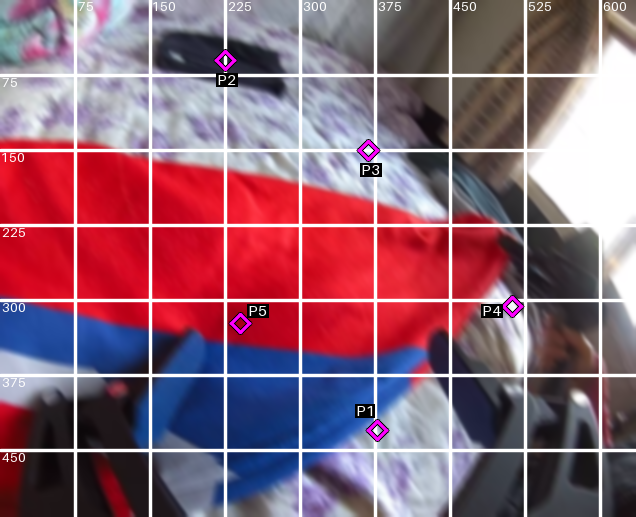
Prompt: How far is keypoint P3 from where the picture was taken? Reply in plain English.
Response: The distance between the lens and keypoint P3 is 459 millimeters.

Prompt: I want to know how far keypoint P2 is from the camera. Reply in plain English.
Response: As far as I can tell, keypoint P2 is 374 millimeters from the camera.

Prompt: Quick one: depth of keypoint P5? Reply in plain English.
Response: The distance between the camera and keypoint P5 comes out to 121 millimeters.

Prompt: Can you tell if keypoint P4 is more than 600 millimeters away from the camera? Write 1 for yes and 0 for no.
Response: 0

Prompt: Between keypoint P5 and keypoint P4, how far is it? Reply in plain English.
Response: As the crow flies, keypoint P4 to keypoint P5 is 406 millimeters.

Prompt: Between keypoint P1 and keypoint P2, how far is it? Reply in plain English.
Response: distance from keypoint P2 to keypoint P1 is roughly 546 millimeters

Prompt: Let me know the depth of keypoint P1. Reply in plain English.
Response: The estimated depth of keypoint P1 from the camera is 115 millimeters.

